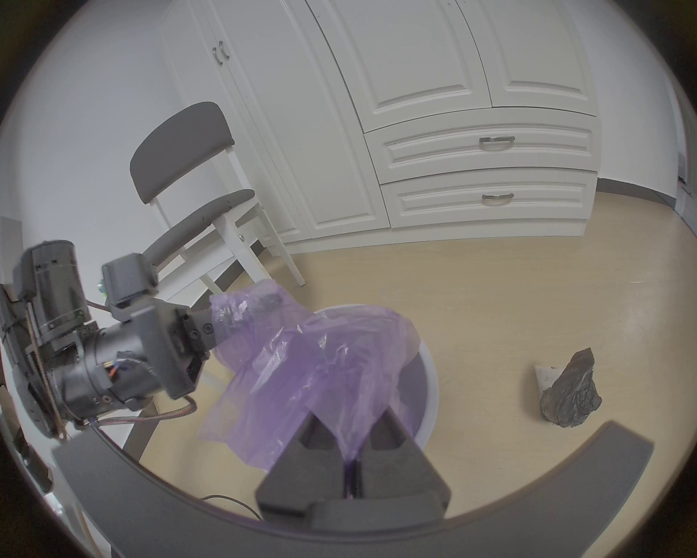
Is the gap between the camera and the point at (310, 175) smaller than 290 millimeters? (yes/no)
No

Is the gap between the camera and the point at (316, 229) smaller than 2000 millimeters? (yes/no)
Yes

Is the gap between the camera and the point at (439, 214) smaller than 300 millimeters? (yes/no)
No

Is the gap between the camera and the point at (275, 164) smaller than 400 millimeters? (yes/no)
No

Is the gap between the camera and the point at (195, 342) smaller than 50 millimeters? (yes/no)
No

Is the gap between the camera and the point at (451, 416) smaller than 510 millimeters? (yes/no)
Yes

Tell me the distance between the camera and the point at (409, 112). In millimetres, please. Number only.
420

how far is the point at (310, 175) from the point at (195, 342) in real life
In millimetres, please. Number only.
735

